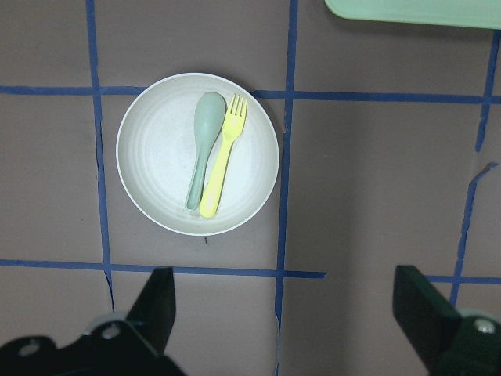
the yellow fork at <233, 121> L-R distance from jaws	left: 4.6 centimeters
